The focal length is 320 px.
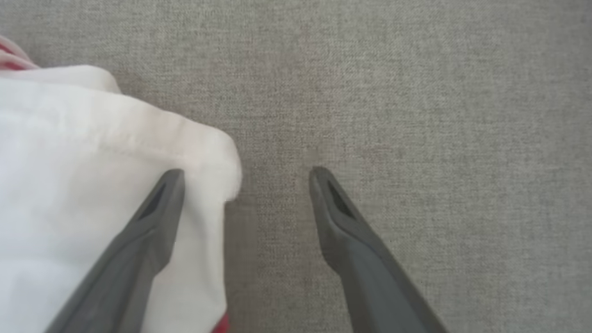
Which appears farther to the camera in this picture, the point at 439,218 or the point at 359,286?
the point at 439,218

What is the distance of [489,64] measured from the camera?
138 mm

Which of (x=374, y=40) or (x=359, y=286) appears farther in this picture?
(x=374, y=40)

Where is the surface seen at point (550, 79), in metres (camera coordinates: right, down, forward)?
(0.105, -0.036, 0.140)

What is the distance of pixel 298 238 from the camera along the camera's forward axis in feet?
0.40

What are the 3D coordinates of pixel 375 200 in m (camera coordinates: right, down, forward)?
(0.031, 0.013, 0.126)

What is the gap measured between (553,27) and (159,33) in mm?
168

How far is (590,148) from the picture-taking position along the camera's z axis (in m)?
0.14

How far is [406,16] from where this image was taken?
0.14 meters

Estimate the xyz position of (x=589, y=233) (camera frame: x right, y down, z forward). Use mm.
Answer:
(116, 27, 134)

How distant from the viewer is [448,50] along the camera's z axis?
13.7 centimetres

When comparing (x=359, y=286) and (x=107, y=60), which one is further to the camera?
(x=107, y=60)

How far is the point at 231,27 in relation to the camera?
5.11 inches

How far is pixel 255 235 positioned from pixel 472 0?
0.441 feet

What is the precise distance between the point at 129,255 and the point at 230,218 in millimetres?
52

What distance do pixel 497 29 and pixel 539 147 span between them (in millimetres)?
52

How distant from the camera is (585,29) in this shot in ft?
0.48

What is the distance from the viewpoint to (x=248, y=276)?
0.12 metres

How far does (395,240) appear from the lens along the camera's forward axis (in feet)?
0.41

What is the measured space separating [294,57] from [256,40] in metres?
0.02

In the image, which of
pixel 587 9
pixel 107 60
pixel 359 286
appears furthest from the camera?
pixel 587 9

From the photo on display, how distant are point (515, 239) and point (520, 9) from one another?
0.10m

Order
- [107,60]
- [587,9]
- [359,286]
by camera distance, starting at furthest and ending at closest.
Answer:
[587,9], [107,60], [359,286]
